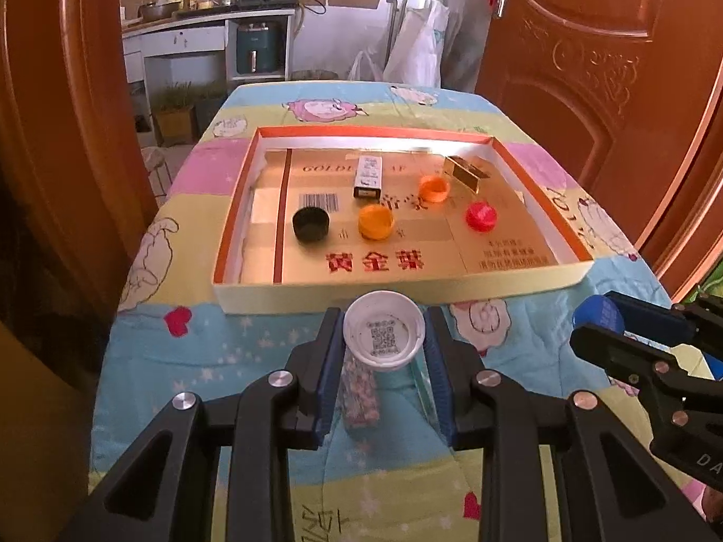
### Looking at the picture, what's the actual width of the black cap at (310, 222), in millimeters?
Close to 29 mm.

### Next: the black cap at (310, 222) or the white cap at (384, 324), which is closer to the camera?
It's the white cap.

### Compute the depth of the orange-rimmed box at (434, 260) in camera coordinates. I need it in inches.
Depth: 10.2 in.

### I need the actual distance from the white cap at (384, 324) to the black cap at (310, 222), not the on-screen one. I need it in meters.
Roughly 0.154 m in a straight line.

